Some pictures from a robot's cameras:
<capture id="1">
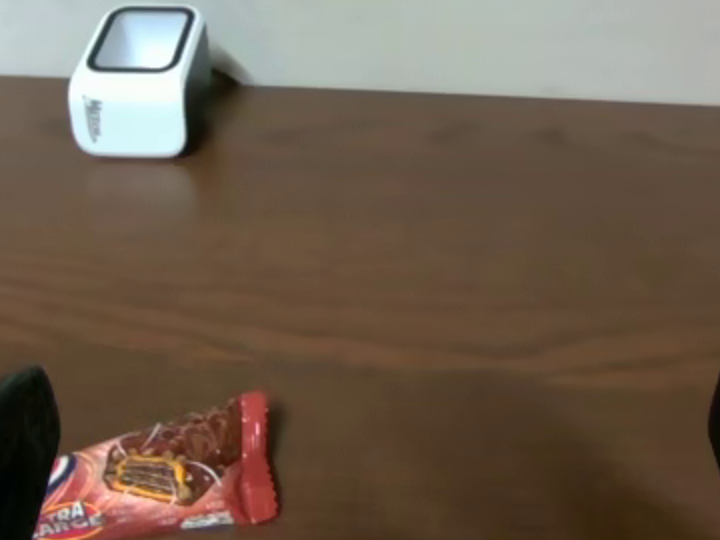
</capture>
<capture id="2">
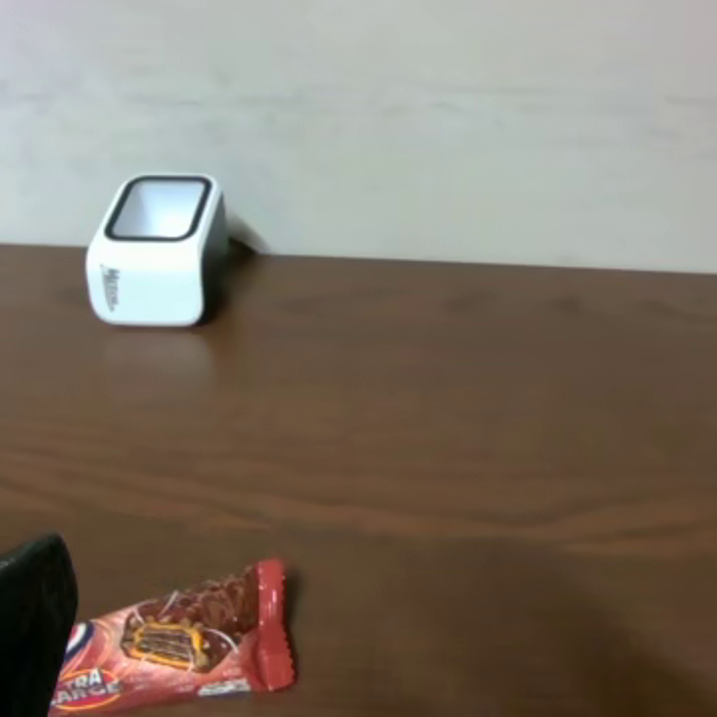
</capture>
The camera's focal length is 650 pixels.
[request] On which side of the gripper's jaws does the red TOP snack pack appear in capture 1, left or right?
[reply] left
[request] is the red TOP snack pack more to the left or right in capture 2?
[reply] left
